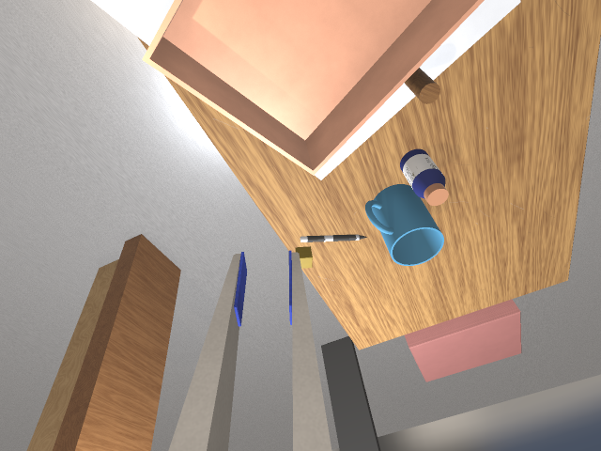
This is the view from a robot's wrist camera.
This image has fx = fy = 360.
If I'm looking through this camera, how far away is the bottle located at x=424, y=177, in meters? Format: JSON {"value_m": 0.506}
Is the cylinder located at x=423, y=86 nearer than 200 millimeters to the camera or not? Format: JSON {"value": false}
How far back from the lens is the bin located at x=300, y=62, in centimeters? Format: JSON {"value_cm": 44.3}
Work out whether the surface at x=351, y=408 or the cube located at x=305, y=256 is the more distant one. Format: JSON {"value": "surface at x=351, y=408"}
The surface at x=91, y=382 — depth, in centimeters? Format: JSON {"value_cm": 119.6}
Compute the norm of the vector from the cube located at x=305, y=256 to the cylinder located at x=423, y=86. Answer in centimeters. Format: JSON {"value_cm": 34.9}
